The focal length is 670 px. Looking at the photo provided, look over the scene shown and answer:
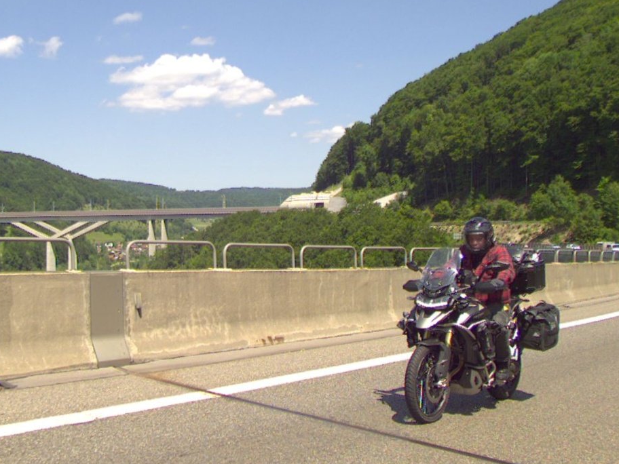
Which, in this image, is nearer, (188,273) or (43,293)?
(43,293)

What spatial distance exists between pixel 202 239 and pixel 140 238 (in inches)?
45.8

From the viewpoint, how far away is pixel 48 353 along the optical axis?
7574 mm

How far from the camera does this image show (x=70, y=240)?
26.6 ft

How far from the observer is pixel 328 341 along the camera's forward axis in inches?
429

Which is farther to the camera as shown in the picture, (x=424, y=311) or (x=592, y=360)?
(x=592, y=360)

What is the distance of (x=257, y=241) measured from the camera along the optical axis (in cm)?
1084

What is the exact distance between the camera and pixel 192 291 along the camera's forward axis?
9.57 meters

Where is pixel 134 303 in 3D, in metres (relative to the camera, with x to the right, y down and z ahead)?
(-2.33, 0.91, 8.71)

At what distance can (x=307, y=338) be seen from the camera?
1095 cm

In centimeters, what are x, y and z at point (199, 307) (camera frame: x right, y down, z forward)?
(-160, 106, 966)

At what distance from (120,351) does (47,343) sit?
1.01 meters

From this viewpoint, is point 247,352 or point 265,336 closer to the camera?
point 247,352

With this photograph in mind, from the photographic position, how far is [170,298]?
30.3 ft

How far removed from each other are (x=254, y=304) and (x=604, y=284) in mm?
18529

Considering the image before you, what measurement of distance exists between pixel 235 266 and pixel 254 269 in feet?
1.35

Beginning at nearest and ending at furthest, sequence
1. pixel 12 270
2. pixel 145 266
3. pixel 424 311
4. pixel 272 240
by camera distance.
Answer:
1. pixel 424 311
2. pixel 12 270
3. pixel 145 266
4. pixel 272 240

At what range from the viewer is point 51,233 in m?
7.87

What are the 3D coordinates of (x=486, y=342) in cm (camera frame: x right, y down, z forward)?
(153, 96, 638)

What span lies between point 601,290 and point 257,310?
17.6m

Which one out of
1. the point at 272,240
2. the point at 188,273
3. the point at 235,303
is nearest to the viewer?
the point at 188,273

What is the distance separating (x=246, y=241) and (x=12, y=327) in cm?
423

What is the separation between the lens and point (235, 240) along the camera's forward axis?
10.5 metres
